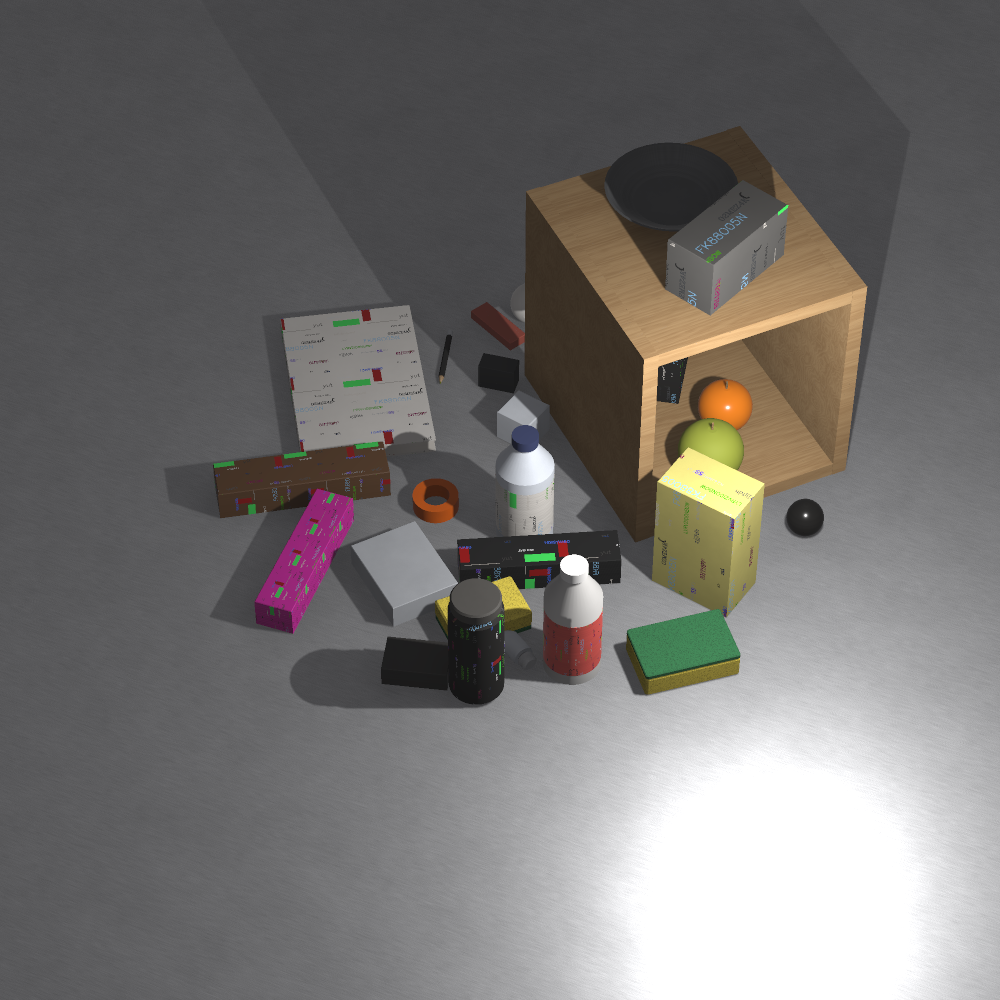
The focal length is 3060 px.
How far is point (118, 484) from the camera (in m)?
3.53
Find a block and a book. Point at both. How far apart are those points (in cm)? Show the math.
Block: at (498, 373), depth ≈ 361.7 cm
Book: at (358, 381), depth ≈ 362.1 cm
Difference in the image plane ≈ 16.6 cm
Depth difference = 362.1 − 361.7 = 0.4 cm
Straight-line distance = √(difference in the image plane² + depth difference²) = √(16.6² + 0.4²) = 16.6 cm
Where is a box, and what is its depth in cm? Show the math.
Location: (726, 247)
Edges: (670, 292), (781, 201)
Size in pixels = √((781 − 670)² + (292 − 201)²) = 144 px
True size ≈ 15.6 cm
Distance = focal length × true size / size in pixels = 3060 × 15.6 / 144 = 331.5 cm
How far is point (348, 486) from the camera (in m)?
3.50
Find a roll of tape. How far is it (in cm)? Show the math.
Location: (435, 510)
Edges: (413, 500), (458, 500)
Size in pixels = 458 − 413 = 45 px
True size ≈ 5.1 cm
Distance = focal length × true size / size in pixels = 3060 × 5.1 / 45 = 346.8 cm
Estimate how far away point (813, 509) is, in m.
3.45
